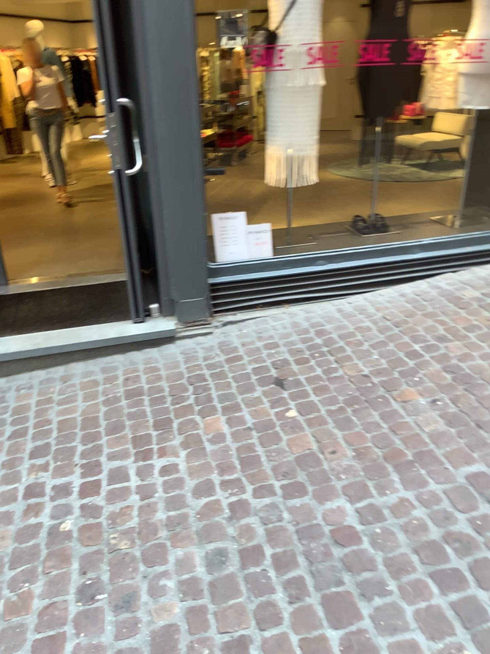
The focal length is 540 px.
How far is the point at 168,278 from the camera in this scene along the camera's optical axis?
315 cm

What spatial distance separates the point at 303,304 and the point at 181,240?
3.02 ft

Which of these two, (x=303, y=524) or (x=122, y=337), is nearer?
(x=303, y=524)

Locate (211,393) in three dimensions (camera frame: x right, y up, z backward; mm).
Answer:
(-161, -368, -2705)

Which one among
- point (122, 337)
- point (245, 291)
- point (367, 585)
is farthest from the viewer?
point (245, 291)

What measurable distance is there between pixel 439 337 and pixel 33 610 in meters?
2.25

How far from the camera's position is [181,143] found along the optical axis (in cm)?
285

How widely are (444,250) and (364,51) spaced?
1.40m

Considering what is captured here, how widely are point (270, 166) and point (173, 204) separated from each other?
31.4 inches

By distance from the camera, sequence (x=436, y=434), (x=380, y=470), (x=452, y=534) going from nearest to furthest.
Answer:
(x=452, y=534) → (x=380, y=470) → (x=436, y=434)

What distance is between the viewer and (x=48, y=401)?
2764 mm

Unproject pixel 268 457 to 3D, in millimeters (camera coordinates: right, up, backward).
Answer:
(100, -573, -2254)

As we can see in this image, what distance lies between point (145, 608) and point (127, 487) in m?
0.55

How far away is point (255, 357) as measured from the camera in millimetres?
2963

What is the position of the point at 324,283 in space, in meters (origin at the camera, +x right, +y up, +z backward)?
(0.52, 0.24, -3.54)

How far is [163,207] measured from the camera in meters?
2.97

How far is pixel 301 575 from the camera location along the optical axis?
1.74 metres

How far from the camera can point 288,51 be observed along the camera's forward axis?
10.2 feet

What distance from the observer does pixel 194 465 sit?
7.41 feet

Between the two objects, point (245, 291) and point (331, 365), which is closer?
point (331, 365)

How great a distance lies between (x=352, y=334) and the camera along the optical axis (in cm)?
307

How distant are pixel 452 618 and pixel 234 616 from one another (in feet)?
2.08

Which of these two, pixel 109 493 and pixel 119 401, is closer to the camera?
pixel 109 493
